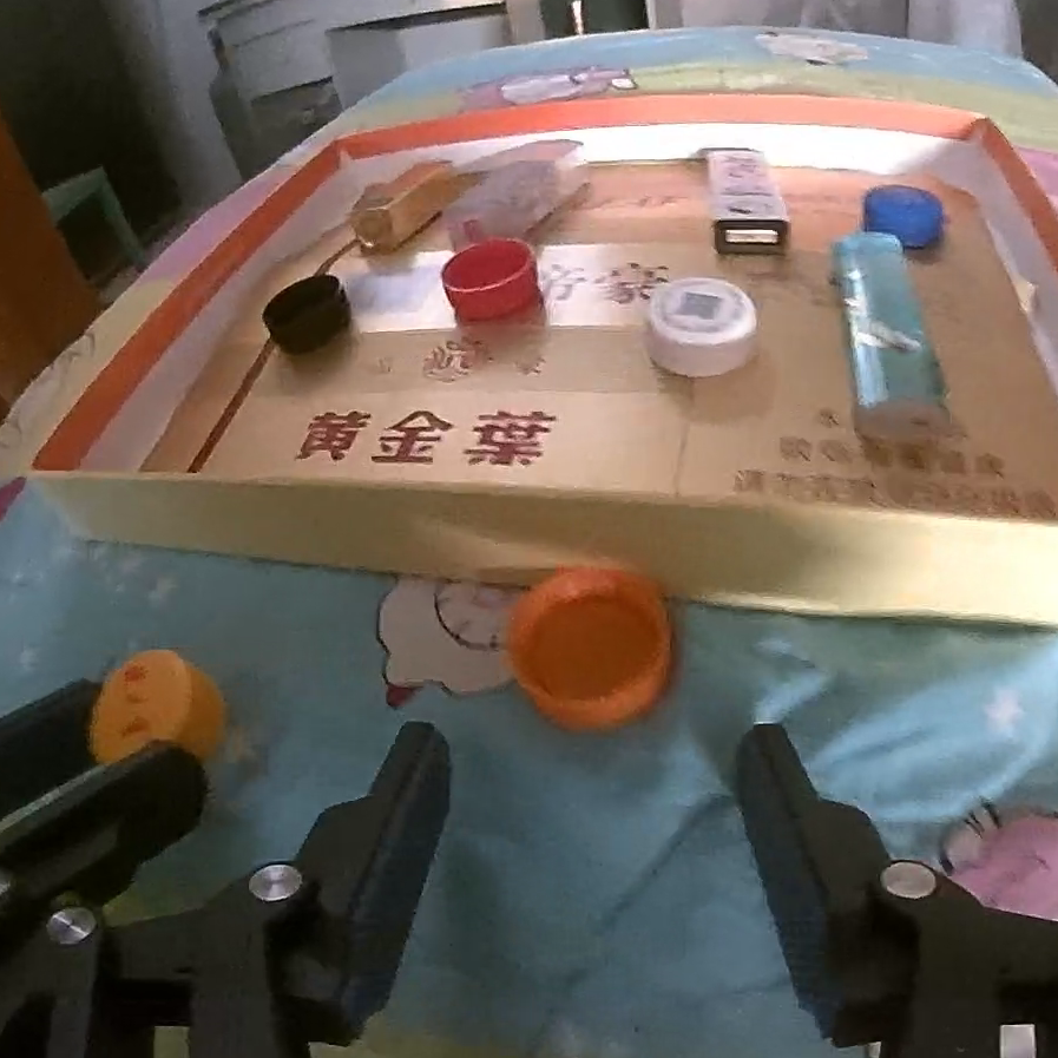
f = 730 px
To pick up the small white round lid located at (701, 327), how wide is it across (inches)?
The estimated width of the small white round lid located at (701, 327) is 1.1 inches.
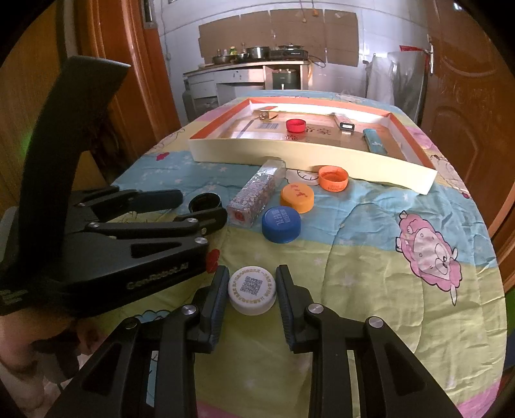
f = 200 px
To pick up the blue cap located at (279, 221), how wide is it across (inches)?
The estimated width of the blue cap located at (279, 221) is 1.1 inches.
